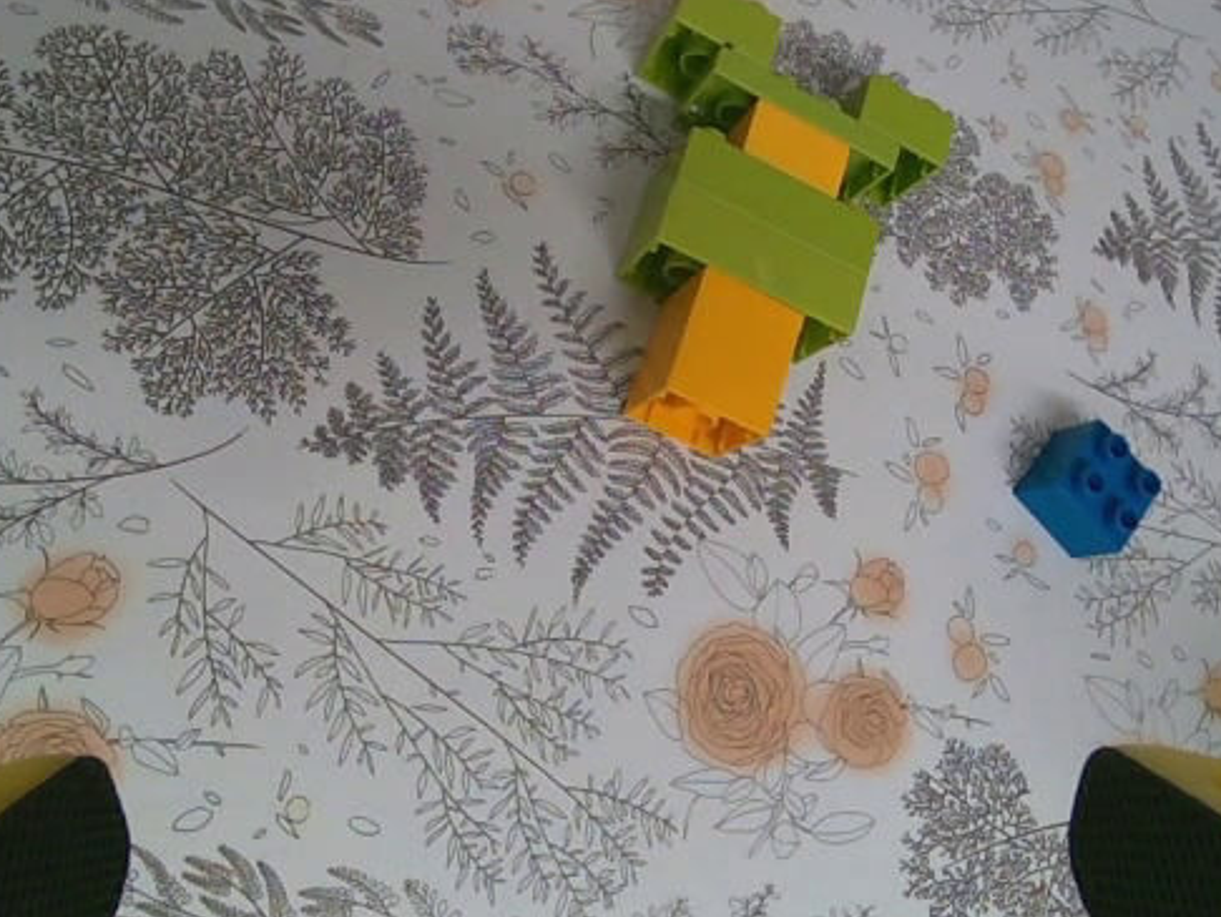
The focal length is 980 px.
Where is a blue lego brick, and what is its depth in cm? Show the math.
Position in the image: (1089, 493)
Edge pixels: (1048, 443), (1131, 534)
Span in the image = √((1131 - 1048)² + (534 - 443)²) = 123 px
Physical span ≈ 3.8 cm
Depth = focal length × physical span / span in the image = 980 × 3.8 / 123 = 30.3 cm
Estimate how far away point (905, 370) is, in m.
0.318
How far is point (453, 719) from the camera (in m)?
0.250
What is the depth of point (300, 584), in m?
0.245
